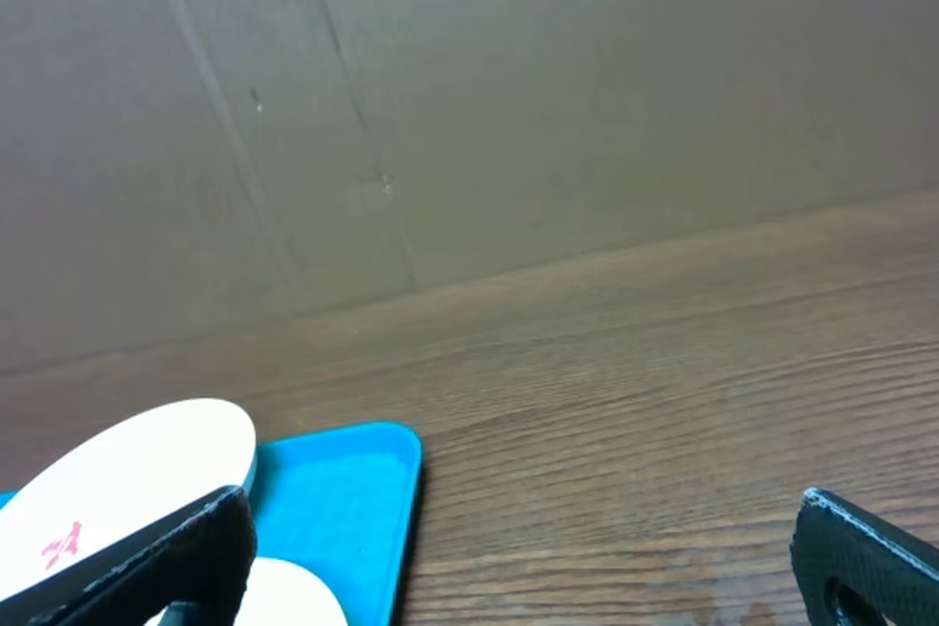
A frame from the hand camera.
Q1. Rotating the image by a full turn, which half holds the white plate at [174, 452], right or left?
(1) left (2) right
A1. (1)

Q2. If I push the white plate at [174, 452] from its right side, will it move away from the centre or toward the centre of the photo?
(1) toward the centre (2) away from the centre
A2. (2)

